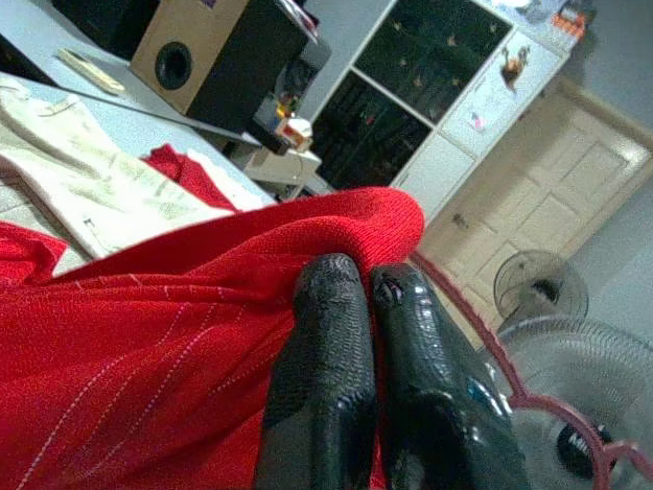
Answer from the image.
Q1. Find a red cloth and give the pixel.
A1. (147,337)

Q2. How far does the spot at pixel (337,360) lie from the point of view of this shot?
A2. 62 mm

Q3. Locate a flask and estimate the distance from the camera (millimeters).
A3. flask not found

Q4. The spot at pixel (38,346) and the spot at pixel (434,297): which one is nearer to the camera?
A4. the spot at pixel (434,297)

